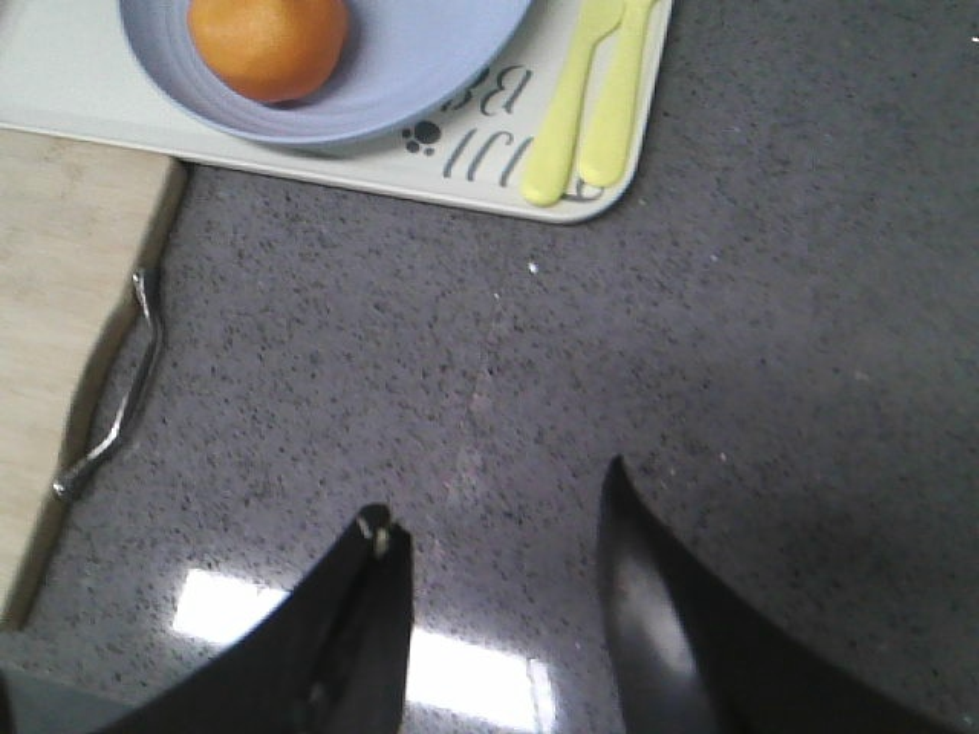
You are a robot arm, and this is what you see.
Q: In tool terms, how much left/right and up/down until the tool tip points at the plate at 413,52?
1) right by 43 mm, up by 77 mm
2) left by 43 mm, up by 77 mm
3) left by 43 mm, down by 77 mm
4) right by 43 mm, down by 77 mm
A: 2
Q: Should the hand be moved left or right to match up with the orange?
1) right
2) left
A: 2
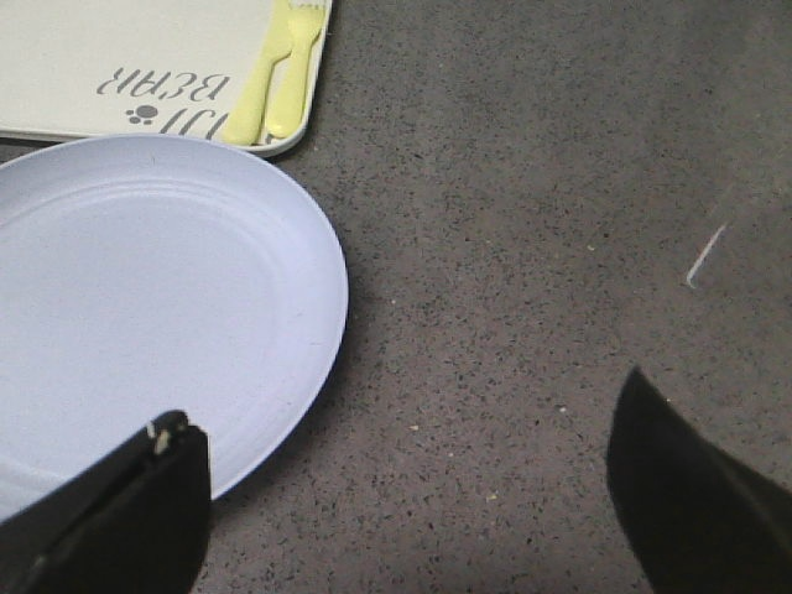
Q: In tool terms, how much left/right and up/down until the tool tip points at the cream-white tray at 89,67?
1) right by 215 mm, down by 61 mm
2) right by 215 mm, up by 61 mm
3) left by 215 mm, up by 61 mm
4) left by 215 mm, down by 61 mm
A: 3
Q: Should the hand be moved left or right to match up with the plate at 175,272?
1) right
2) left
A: 2
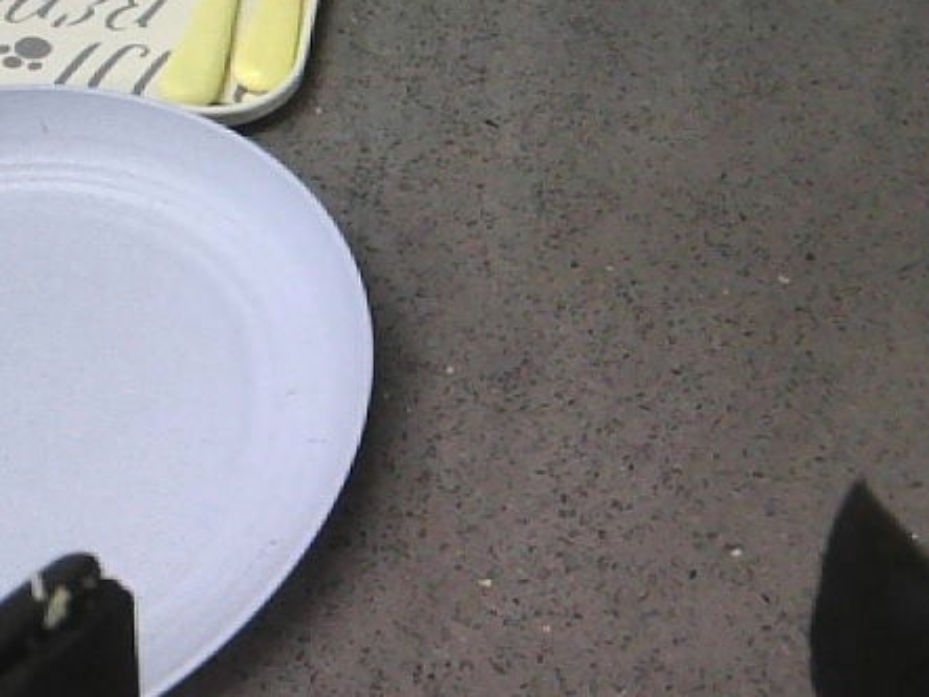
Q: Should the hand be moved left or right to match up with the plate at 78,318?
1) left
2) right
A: 1
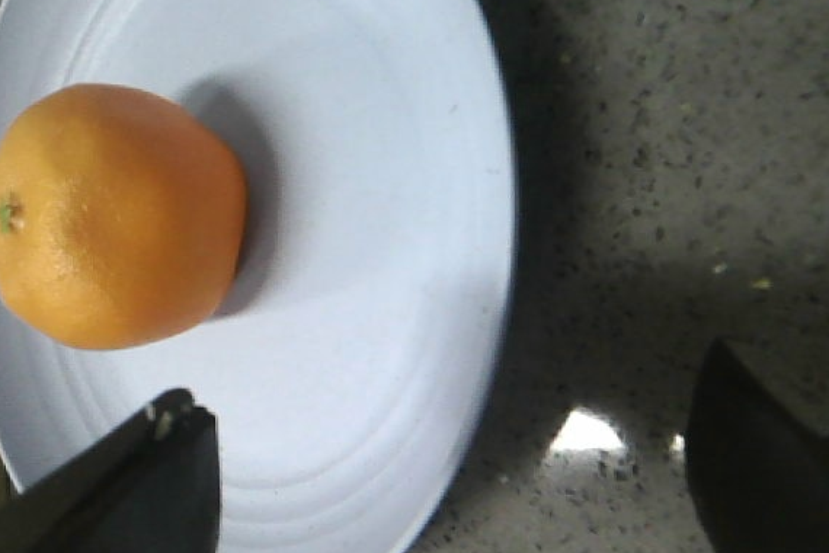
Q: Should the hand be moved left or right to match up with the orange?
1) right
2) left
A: 2
